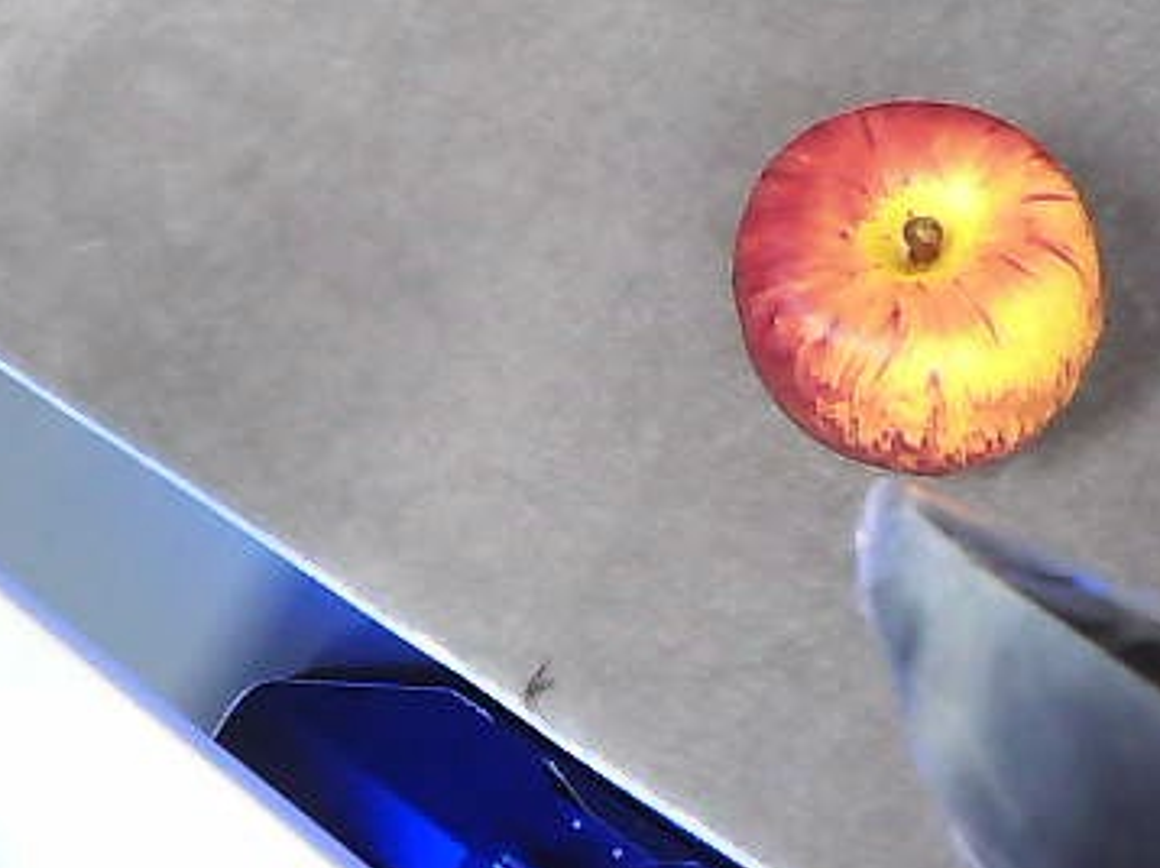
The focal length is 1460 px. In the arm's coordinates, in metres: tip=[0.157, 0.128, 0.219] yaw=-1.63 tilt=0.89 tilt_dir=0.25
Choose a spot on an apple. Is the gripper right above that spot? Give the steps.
Apple: pixel (921, 283)
Spot straight below the gripper: (715, 789)
Error right in the picture ≈ 0.056 m
Error up in the picture ≈ 0.080 m
Picture right, in the arm's axes = (cos(yaw), sin(yaw)) = (cos(-1.63), sin(-1.63)) = (-0.059, -0.998)
Picture up, in the arm's axes = (-sin(yaw), cos(yaw)) = (0.998, -0.059)
Move = error right × picture right + error up × picture up = 0.056 × (-0.059, -0.998) + 0.080 × (0.998, -0.059) = (0.077, -0.061) m
New position = tip + move = (0.157, 0.128) + (0.077, -0.061) = (0.234, 0.067) m
Distance to move = √(0.077² + (-0.061)²) = 0.098 m
Lined up (within 0.02 m)? 0.098 ≥ 0.02, so no
